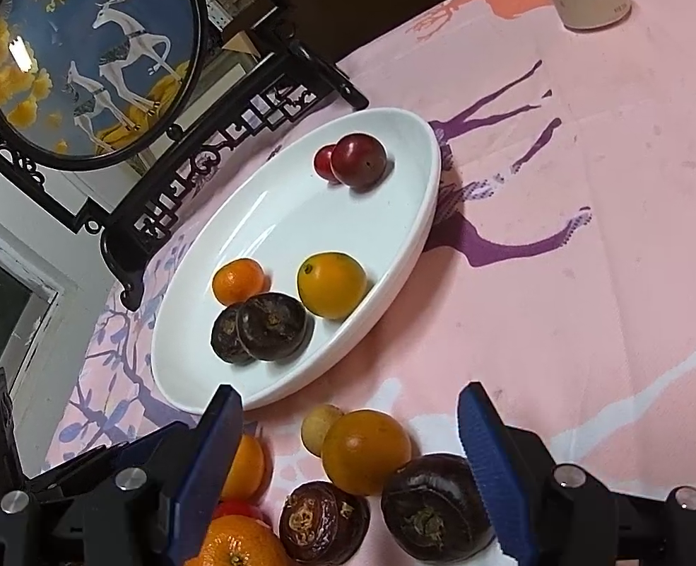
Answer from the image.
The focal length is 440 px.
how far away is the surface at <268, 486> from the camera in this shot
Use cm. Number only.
21.3
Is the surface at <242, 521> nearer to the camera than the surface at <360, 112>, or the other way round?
surface at <242, 521>
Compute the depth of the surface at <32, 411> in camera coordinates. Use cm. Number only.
102.9
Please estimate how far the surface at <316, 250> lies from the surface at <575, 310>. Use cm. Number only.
18.8
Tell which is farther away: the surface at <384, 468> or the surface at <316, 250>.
surface at <316, 250>
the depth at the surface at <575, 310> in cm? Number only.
16.2
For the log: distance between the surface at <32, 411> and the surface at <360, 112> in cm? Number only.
131.1
